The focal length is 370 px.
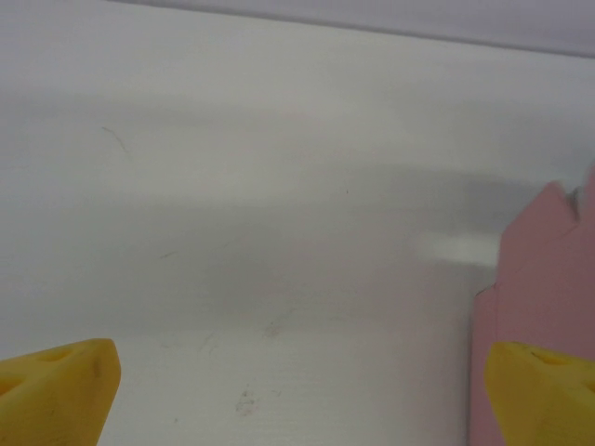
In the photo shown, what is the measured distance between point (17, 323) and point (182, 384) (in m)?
0.120

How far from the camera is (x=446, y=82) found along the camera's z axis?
0.442 m

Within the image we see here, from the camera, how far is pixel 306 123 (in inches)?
14.74

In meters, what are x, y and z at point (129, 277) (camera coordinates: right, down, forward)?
(-0.123, 0.041, 0.271)

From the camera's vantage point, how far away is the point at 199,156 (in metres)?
0.334

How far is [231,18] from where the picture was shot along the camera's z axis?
44.1cm

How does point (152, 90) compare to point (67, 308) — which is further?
point (152, 90)

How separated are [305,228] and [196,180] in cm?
10.5

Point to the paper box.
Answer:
[539,288]

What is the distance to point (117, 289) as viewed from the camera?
0.266 m

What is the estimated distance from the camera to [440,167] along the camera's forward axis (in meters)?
0.372

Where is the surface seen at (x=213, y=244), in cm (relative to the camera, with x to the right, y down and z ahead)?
(-6.5, 1.8, 29.4)

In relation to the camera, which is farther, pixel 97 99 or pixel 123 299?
pixel 97 99

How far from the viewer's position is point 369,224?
325mm

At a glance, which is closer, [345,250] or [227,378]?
[227,378]

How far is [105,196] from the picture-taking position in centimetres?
30.0

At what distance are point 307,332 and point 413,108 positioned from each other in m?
0.282

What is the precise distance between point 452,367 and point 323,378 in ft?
0.330
